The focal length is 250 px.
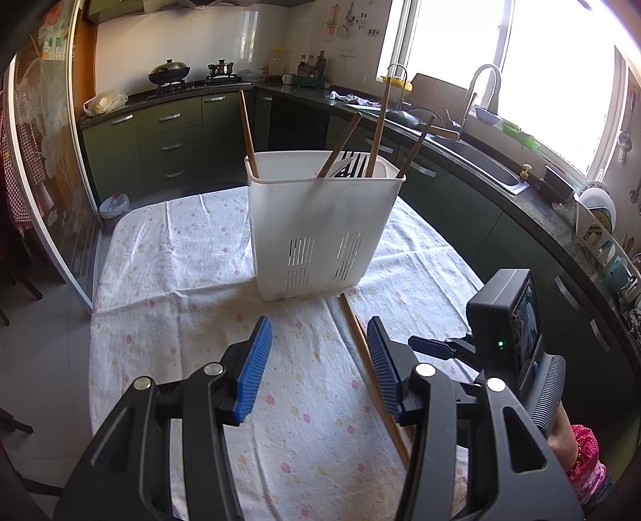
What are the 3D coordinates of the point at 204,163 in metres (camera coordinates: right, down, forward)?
(-0.859, -0.748, 1.609)

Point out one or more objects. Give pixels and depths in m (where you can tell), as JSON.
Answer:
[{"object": "stove", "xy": [188, 80]}, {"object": "flowered tablecloth", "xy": [192, 249], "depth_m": 0.329}, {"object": "loose chopsticks", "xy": [357, 333], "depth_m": 0.273}, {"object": "glass door", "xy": [48, 180]}, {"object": "white slotted utensil holder", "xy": [325, 225], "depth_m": 0.223}, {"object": "sink", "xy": [481, 160], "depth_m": 0.841}]

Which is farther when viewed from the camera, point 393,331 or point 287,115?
point 287,115

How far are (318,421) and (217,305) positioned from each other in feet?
0.56

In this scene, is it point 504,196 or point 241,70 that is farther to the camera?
point 241,70

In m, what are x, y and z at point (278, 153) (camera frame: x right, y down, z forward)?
(-0.038, -0.104, 0.216)

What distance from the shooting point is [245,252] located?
1.108 ft

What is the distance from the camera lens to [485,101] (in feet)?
2.79

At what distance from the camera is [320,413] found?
204 mm

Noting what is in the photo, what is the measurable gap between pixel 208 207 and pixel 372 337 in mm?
394

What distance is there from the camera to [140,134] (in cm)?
114.1

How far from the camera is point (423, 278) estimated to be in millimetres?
352

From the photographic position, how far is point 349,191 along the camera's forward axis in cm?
20.2

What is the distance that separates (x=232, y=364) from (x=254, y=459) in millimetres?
155

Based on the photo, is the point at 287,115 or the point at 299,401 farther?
the point at 287,115

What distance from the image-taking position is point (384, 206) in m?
0.23

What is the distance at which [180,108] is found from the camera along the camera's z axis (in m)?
1.20

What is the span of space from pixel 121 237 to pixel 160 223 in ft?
0.26
